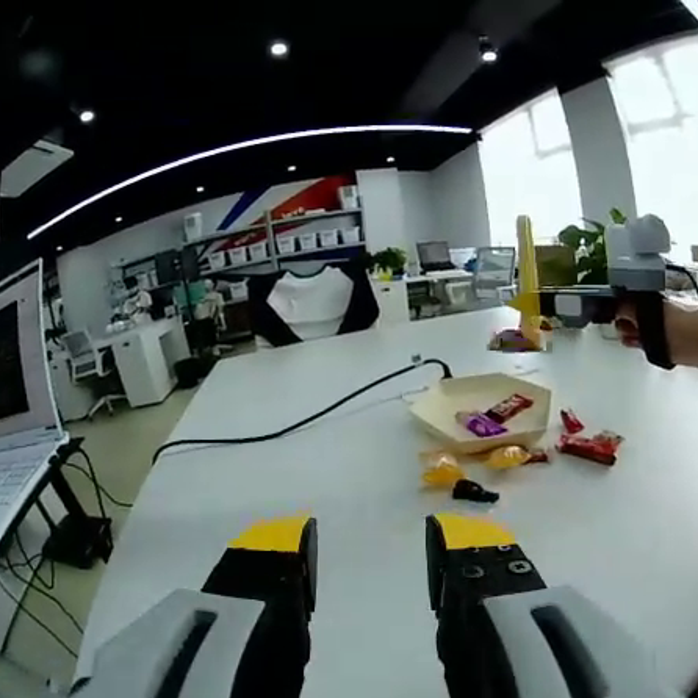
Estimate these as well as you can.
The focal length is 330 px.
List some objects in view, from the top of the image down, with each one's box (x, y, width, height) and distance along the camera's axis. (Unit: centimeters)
green potted plant: [559, 208, 67, 77], 75.1 cm
white storage bin: [340, 225, 22, 19], 468.3 cm
white storage bin: [277, 236, 19, 19], 456.7 cm
white storage bin: [247, 241, 21, 22], 451.0 cm
black computer monitor: [416, 241, 36, 30], 324.9 cm
green potted plant: [369, 247, 38, 32], 317.9 cm
white office chair: [473, 247, 43, 60], 271.8 cm
red wrapped candy: [560, 408, 25, 26], 39.6 cm
purple wrapped candy: [455, 412, 52, 26], 42.3 cm
orange wrapped candy: [487, 446, 62, 24], 33.3 cm
orange wrapped candy: [421, 451, 44, 37], 34.6 cm

